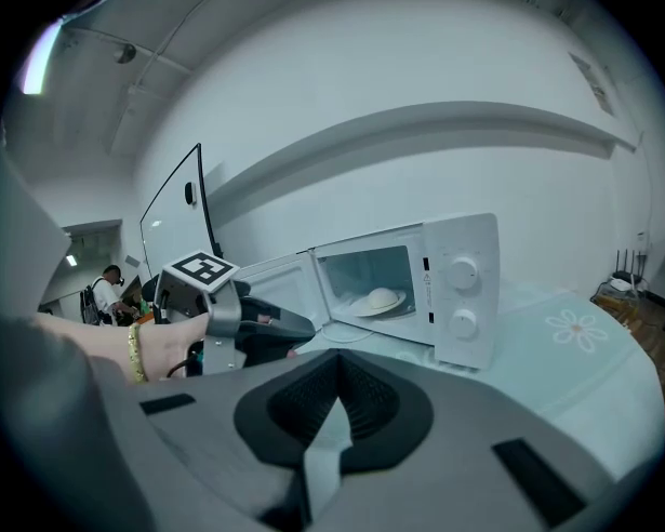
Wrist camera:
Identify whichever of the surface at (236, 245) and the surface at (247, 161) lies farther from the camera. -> The surface at (236, 245)
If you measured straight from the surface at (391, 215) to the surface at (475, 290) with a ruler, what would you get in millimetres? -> About 593 millimetres
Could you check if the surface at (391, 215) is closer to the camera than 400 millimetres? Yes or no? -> No
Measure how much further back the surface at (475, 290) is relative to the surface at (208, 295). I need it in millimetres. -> About 42 millimetres
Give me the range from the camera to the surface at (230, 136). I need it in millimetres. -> About 698 millimetres
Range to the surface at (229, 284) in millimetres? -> About 158 millimetres
